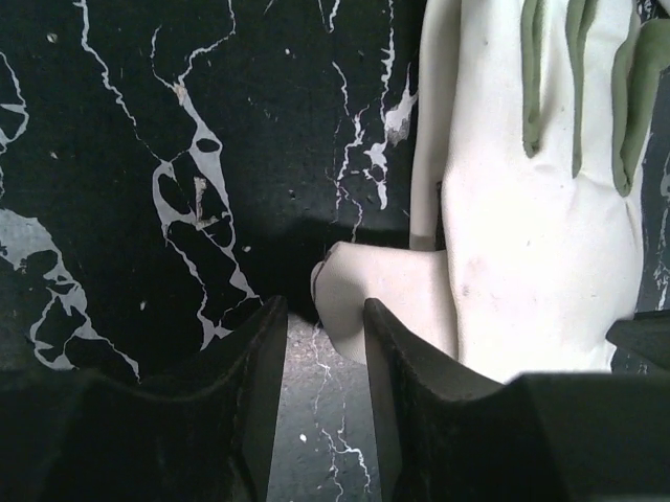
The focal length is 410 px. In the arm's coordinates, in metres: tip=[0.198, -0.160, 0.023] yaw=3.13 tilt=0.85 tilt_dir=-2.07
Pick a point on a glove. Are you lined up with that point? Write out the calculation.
Glove: pixel (557, 86)
Spot straight below the gripper: (315, 301)
Offset right in the image ≈ 0.095 m
Offset up in the image ≈ 0.085 m
Image right, in the arm's axes = (cos(yaw), sin(yaw)) = (cos(3.13), sin(3.13)) = (-1.000, 0.012)
Image up, in the arm's axes = (-sin(yaw), cos(yaw)) = (-0.012, -1.000)
Move = offset right × image right + offset up × image up = 0.095 × (-1.000, 0.012) + 0.085 × (-0.012, -1.000) = (-0.096, -0.084) m
New position = tip + move = (0.198, -0.160) + (-0.096, -0.084) = (0.102, -0.244) m
Distance to move = √((-0.096)² + (-0.084)²) = 0.128 m
Lined up (within 0.02 m)? 0.128 ≥ 0.02, so no
